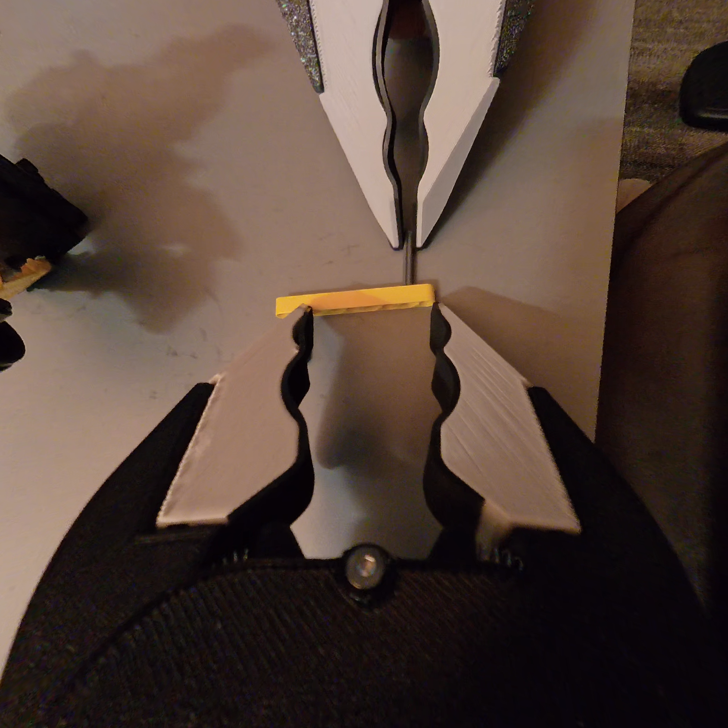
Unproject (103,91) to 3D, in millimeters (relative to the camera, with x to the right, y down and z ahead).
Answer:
(-160, -169, 210)

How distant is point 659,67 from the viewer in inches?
37.12

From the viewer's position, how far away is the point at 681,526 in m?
0.125

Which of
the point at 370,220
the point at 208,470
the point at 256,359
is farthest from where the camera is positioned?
the point at 370,220

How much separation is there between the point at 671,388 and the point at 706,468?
30 millimetres

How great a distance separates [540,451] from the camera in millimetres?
76

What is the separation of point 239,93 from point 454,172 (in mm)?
147

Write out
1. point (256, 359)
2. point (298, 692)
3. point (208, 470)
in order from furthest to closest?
point (256, 359), point (208, 470), point (298, 692)

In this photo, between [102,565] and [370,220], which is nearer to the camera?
[102,565]

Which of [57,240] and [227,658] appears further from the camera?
[57,240]

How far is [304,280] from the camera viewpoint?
0.165 metres

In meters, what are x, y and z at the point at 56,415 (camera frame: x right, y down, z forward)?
(-0.145, 0.024, 0.170)

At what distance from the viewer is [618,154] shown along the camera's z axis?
152mm

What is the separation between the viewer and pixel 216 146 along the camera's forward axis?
0.620 feet

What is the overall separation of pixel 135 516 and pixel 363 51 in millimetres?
147

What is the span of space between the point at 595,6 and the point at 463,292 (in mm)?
173

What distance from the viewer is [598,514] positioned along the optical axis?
6.4cm

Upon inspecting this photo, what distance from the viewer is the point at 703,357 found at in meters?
0.135

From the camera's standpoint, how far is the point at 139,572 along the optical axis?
0.058m

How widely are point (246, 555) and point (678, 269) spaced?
20.2 centimetres

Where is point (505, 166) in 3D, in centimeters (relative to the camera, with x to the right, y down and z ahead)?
(6.8, -9.5, 16.0)

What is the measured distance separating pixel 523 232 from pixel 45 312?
0.241 m

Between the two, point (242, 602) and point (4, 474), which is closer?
point (242, 602)
